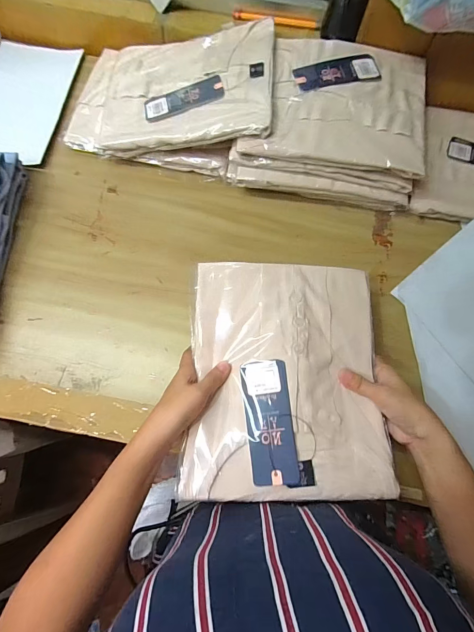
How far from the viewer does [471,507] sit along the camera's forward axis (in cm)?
30.0

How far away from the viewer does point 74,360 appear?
42.5 cm

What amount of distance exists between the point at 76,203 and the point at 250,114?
0.288 metres

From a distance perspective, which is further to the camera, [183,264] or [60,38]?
[60,38]

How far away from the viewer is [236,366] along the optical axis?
35.7 cm

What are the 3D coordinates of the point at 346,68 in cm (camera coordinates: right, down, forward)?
(15.7, -35.7, 47.0)

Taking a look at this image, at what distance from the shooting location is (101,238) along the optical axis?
482 mm

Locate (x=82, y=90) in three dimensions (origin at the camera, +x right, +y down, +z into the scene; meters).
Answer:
(-0.253, -0.369, 0.537)

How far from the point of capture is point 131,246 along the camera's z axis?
479mm

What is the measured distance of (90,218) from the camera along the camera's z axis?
492mm

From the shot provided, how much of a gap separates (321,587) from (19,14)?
872mm

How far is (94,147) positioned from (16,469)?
31.48 inches

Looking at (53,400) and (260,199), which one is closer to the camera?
(53,400)

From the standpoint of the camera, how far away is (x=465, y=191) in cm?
49.3

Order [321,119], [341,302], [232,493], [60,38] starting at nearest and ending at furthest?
[232,493], [341,302], [321,119], [60,38]

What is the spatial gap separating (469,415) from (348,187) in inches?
13.85

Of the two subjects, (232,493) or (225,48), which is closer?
(232,493)

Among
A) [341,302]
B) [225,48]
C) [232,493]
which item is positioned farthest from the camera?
[225,48]

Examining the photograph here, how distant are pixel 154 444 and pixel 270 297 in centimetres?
19.6

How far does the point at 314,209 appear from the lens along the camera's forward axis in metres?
0.508

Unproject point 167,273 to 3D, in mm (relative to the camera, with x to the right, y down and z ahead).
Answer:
(-100, -62, 469)

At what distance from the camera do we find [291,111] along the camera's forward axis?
45.6cm

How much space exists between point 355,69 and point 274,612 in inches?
24.20
